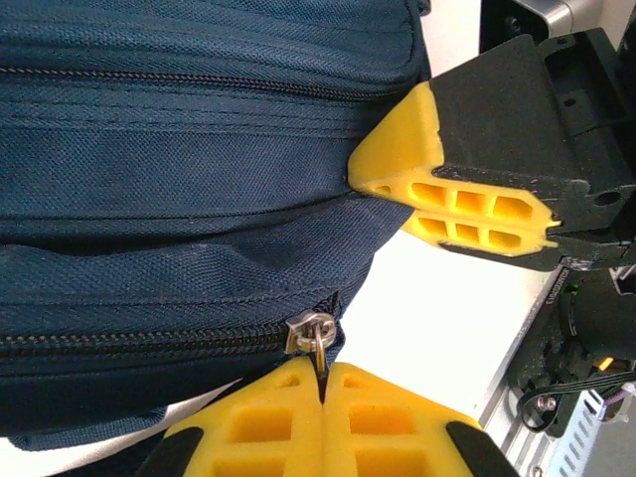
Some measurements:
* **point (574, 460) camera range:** 0.310 m
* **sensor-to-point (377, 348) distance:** 0.235 m
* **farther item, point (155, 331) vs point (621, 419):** point (621, 419)
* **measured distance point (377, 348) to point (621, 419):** 0.283 m
